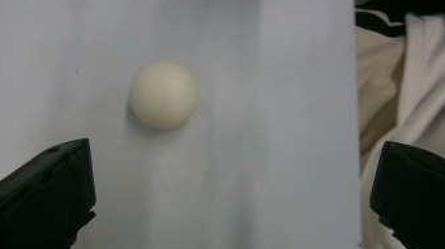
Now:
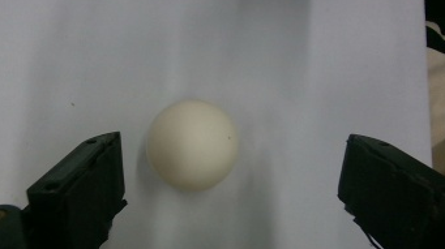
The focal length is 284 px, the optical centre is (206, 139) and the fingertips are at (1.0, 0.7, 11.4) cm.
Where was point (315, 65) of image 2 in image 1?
[264, 40]
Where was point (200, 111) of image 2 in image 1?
[168, 67]
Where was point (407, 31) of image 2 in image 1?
[339, 13]
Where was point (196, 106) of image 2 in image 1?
[165, 63]
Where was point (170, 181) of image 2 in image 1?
[149, 123]
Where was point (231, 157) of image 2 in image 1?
[191, 98]
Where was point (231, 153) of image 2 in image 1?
[191, 95]
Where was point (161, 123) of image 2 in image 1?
[139, 76]
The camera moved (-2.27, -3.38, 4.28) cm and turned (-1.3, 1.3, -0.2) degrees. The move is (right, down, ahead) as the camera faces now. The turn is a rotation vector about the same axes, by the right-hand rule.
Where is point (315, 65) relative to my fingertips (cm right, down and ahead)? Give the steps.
In image 1: (264, 40)
Lens distortion: small
Without the rotation = (264, 40) rotated by (1.3, -1.3, 0.2) degrees = (258, 33)
Disparity in x = 258 - 315 = -57 px
Pixels from centre = 258 - 206 = 52 px
Depth = (focal length · move right - pixels from centre · move ahead) / disparity = (284 · (-2.27) - 52 · 4.28) / (-57) = (-644.68 - 222.56) / (-57) = -867.24 / (-57) = 15.2 cm
Right of the camera = (x - centre x) · depth / focal length = (315 - 206) · 15.2 / 284 = 5.8 cm
Down from the camera = (y - centre y) · depth / focal length = (65 - 139) · 15.2 / 284 = -4.0 cm
Offset = (right, down, depth) - fingertips = (5.8, -4.0, 15.2) - (1.0, 0.7, 11.4) = (4.8, -4.7, 3.8) cm
Between the fingers? no
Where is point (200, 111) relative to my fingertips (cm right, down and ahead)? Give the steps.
In image 1: (168, 67)
Lens distortion: small
Without the rotation = (168, 67) rotated by (1.3, -1.3, 0.2) degrees = (161, 60)
Disparity in y = 60 - 111 = -51 px
Pixels from centre = 60 - 139 = -79 px
Depth = (focal length · move down - pixels from centre · move ahead) / disparity = (284 · (-3.38) - (-79) · 4.28) / (-51) = (-959.92 - (-338.12)) / (-51) = -621.8 / (-51) = 12.2 cm
Right of the camera = (x - centre x) · depth / focal length = (200 - 206) · 12.2 / 284 = -0.3 cm
Down from the camera = (y - centre y) · depth / focal length = (111 - 139) · 12.2 / 284 = -1.2 cm
Offset = (right, down, depth) - fingertips = (-0.3, -1.2, 12.2) - (1.0, 0.7, 11.4) = (-1.3, -1.9, 0.8) cm
Between the fingers? maybe
